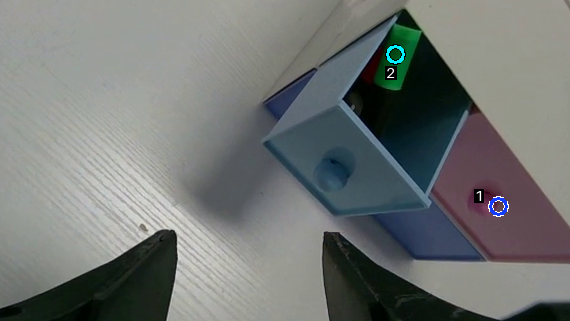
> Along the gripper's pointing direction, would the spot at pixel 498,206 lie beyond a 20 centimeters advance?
no
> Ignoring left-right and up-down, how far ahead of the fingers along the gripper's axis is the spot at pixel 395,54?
11.4 centimeters or so.
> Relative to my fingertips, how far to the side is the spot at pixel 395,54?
Estimate: 7.6 centimeters right.
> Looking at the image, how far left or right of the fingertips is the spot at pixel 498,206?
Should be 17.5 centimeters right.
